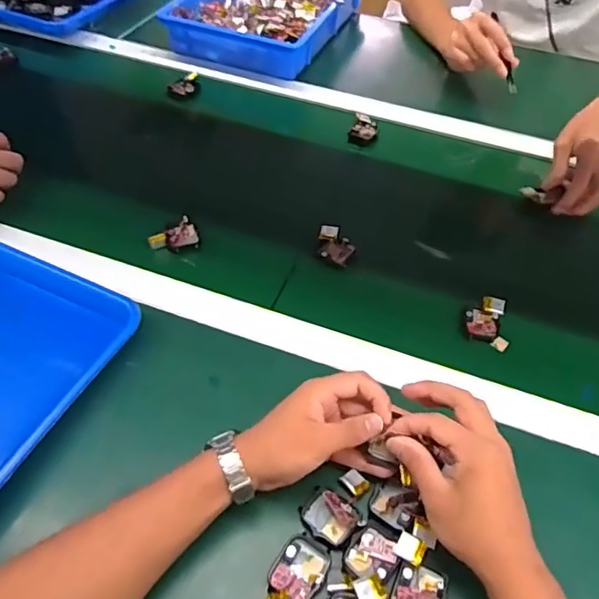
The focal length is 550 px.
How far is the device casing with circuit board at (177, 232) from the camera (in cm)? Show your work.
Endpoints: (152, 250), (194, 224)
Real size ≈ 5.7 cm
Apparent size = √((194 - 152)² + (250 - 224)²) = 49 px
Depth = focal length · real size / apparent size = 550 · 5.7 / 49 = 64.0 cm
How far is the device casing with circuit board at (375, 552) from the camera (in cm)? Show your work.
Endpoints: (345, 548), (399, 564)
Real size ≈ 4.4 cm
Apparent size = √((399 - 345)² + (564 - 548)²) = 56 px
Depth = focal length · real size / apparent size = 550 · 4.4 / 56 = 43.2 cm
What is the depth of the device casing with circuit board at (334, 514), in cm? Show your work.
Endpoints: (309, 499), (351, 535)
Real size ≈ 4.5 cm
Apparent size = √((351 - 309)² + (535 - 499)²) = 55 px
Depth = focal length · real size / apparent size = 550 · 4.5 / 55 = 45.0 cm
